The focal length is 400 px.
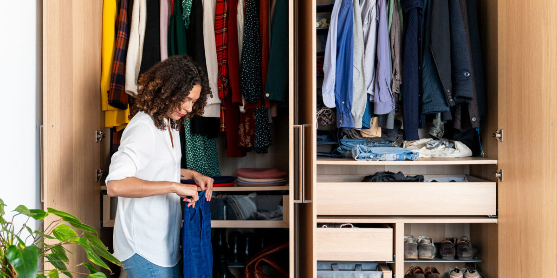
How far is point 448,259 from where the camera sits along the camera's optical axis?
7.84 ft

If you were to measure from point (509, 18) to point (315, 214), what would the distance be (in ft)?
4.57

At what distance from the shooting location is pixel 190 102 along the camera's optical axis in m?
1.59

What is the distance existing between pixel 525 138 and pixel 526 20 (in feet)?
1.82

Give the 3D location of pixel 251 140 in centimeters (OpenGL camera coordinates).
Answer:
(-16, -1, -240)

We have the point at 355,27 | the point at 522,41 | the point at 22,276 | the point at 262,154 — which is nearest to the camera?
the point at 22,276

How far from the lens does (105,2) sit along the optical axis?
89.1 inches

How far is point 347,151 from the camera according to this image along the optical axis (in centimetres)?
242

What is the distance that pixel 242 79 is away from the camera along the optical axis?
7.39 feet

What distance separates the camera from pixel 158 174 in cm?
154

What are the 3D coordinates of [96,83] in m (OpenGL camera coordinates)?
(-0.99, 0.30, -2.21)

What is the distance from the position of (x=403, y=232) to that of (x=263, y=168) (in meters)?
0.88

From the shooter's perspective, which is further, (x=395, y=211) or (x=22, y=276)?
(x=395, y=211)

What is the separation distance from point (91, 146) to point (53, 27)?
25.6 inches

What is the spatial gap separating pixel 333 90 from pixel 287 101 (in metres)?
0.28

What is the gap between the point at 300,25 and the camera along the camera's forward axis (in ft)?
7.79

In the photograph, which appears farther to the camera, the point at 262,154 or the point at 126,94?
the point at 262,154

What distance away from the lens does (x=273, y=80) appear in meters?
2.19

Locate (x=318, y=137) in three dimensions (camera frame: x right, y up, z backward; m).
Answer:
(0.25, 0.01, -2.47)

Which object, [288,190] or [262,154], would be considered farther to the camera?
[262,154]

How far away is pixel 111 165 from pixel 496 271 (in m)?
2.07

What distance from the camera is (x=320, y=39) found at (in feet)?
8.14

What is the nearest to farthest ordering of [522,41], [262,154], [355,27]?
[522,41] → [355,27] → [262,154]
